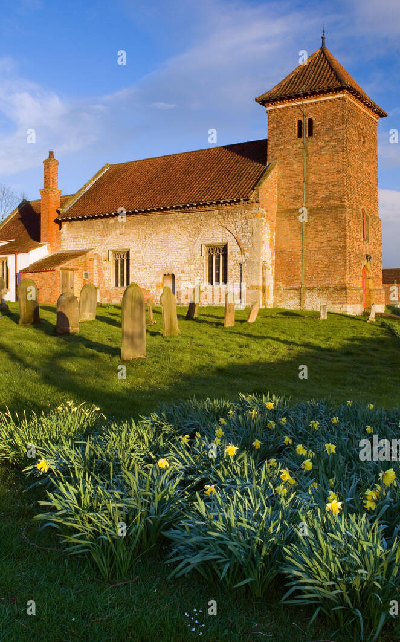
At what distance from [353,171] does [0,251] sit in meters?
21.5

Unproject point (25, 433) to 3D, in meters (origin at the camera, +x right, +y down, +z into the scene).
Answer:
(-1.75, 1.12, 5.55)

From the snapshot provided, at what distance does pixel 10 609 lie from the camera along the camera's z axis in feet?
9.98

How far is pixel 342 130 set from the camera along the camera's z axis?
25.4m

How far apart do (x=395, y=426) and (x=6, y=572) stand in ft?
13.6

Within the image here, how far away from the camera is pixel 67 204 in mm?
32556

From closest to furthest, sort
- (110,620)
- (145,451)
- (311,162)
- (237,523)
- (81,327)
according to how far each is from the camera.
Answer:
(110,620) → (237,523) → (145,451) → (81,327) → (311,162)

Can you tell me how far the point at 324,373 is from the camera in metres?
11.8

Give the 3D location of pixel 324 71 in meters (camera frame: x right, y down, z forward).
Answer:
(6.09, -12.20, 26.79)

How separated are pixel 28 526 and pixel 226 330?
13.4m

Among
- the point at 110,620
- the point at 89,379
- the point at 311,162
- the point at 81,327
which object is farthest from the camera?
the point at 311,162

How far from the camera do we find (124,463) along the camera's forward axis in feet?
15.4

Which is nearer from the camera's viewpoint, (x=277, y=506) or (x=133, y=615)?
(x=133, y=615)

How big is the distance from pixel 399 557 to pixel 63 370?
320 inches

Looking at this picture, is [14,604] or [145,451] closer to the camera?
[14,604]

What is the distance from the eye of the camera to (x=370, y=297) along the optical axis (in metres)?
27.7

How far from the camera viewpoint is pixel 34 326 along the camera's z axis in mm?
15593

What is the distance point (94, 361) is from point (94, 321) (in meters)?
5.97

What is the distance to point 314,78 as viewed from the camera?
1047 inches

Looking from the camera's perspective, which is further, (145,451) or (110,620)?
(145,451)

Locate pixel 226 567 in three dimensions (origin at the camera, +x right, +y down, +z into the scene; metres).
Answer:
(0.15, 1.42, 3.16)

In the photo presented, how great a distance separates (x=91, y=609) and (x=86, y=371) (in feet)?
24.8

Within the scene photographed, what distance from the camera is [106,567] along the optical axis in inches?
135
